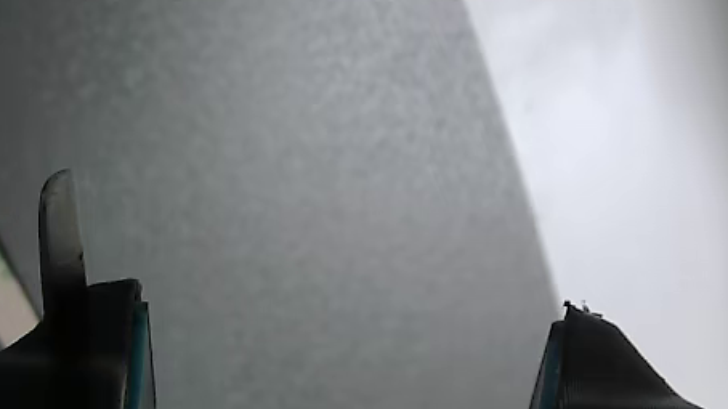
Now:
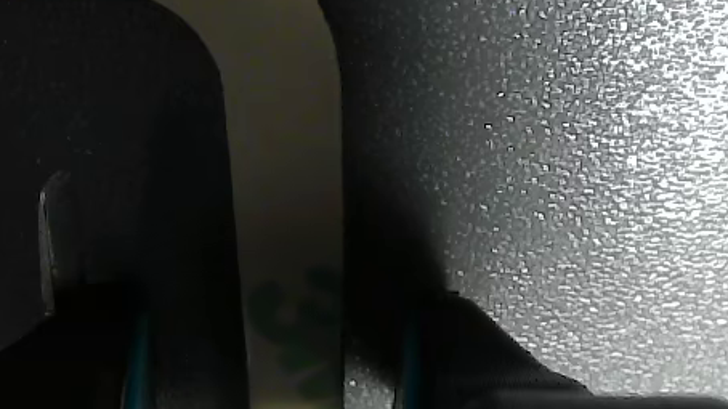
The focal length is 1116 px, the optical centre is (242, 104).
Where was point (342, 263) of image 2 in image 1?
out of view
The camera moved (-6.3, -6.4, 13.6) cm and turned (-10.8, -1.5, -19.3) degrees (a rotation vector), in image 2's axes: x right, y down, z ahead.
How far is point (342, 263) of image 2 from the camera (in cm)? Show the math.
In image 1: out of view, so can't triangulate
Depth ≈ 12.0 cm
